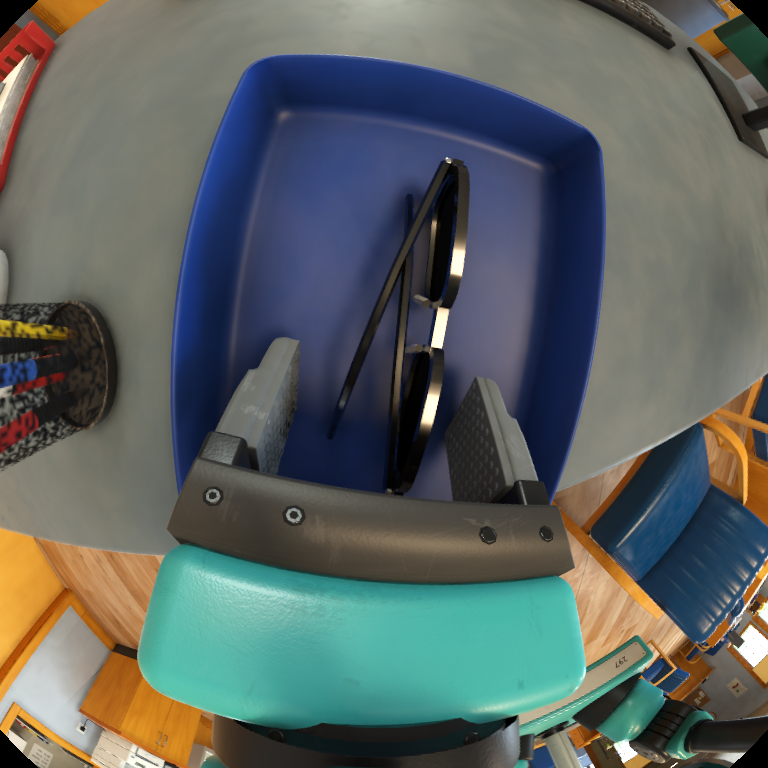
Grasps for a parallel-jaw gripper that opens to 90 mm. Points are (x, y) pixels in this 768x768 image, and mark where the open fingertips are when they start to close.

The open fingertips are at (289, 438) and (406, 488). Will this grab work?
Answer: No

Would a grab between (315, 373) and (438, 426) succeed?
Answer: Yes

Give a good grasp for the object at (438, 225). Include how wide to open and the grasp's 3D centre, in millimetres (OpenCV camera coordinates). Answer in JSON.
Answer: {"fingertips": [[341, 304], [458, 336]], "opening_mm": 52, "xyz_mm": [7, -27, 128]}

